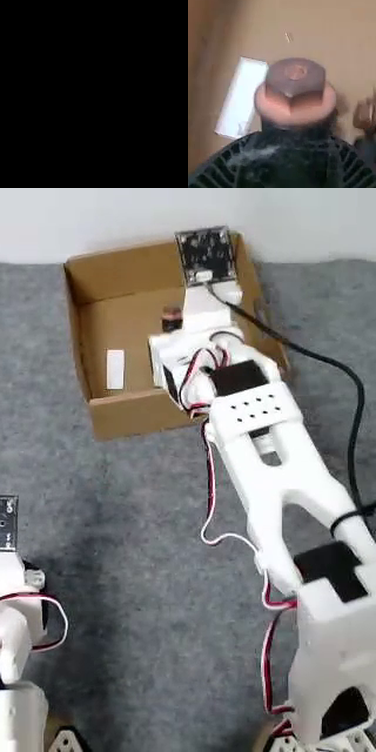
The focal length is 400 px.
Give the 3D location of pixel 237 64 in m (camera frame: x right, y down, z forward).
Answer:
(-0.029, -0.019, 0.258)

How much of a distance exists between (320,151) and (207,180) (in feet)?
0.11

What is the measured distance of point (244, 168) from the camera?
0.11m

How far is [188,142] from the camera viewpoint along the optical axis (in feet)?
0.78

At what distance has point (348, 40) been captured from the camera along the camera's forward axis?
25.2cm

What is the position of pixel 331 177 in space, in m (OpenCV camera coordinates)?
(0.014, 0.024, 0.117)

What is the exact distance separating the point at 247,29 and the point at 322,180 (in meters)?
0.17

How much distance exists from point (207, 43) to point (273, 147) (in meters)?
0.16

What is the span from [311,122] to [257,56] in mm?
149

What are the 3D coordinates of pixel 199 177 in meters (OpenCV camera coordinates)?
(-0.021, 0.022, 0.107)

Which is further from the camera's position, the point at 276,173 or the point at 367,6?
the point at 367,6

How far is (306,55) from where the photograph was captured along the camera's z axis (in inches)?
9.94

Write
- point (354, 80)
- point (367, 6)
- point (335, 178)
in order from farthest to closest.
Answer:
point (367, 6), point (354, 80), point (335, 178)

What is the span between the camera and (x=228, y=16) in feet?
0.90

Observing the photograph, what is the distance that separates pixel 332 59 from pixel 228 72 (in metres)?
0.07

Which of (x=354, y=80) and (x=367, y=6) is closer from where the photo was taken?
(x=354, y=80)

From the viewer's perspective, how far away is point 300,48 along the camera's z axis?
0.26 metres

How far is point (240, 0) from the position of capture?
0.28 meters

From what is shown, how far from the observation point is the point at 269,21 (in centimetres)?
26.7

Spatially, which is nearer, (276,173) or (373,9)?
(276,173)

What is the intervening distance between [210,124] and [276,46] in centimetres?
6.5

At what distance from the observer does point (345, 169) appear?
0.370 ft

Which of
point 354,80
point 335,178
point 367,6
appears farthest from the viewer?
point 367,6
